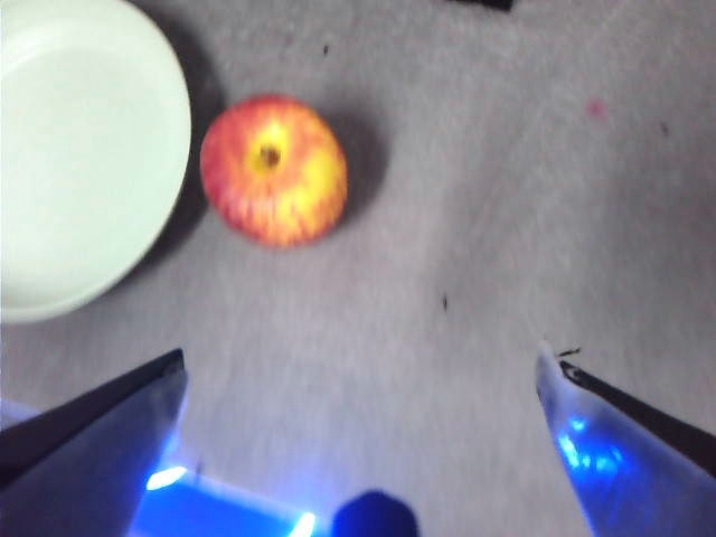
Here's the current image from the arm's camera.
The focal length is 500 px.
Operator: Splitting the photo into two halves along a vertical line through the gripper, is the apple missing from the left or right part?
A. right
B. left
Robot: A
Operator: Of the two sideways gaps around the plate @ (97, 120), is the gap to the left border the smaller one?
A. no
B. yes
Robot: B
